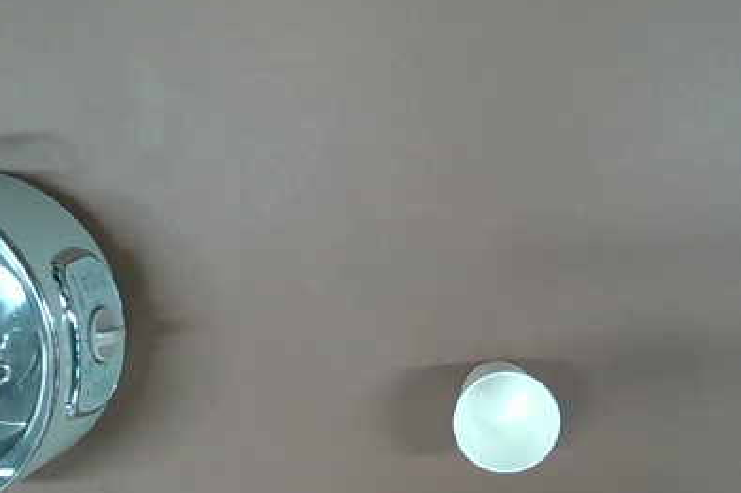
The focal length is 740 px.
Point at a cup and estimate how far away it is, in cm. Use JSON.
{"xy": [509, 414], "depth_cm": 53.3}
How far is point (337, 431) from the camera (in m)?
0.628
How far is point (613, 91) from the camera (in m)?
0.574
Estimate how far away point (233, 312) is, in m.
0.612
